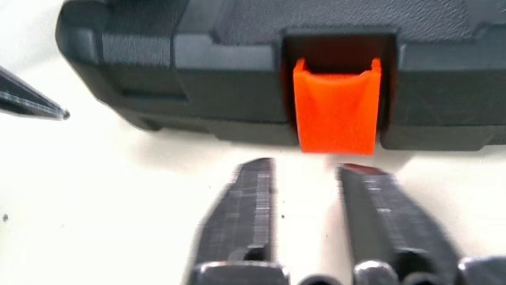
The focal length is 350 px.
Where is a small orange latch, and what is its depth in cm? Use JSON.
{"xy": [337, 104], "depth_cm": 11.8}
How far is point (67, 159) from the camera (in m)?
0.181
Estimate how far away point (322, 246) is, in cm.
13.6
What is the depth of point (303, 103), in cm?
12.1
